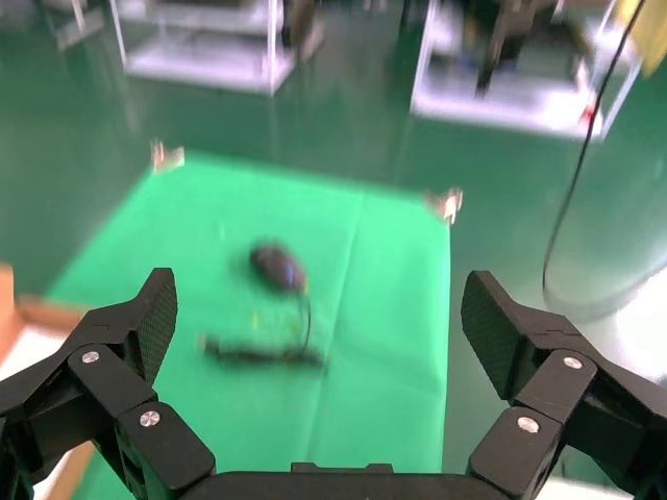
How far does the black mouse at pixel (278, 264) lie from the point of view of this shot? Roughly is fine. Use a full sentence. The black mouse at pixel (278, 264) sits 639 millimeters from the camera.
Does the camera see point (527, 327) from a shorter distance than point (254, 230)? Yep
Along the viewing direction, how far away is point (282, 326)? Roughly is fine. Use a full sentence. Point (282, 326) appears at a camera distance of 602 millimeters.
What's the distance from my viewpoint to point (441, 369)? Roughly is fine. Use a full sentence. Point (441, 369) has a depth from the camera of 583 millimeters.
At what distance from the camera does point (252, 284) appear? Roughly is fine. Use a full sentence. From the lens, point (252, 284) is about 643 millimeters away.
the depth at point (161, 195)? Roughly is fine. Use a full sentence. The estimated depth of point (161, 195) from the camera is 752 millimeters.
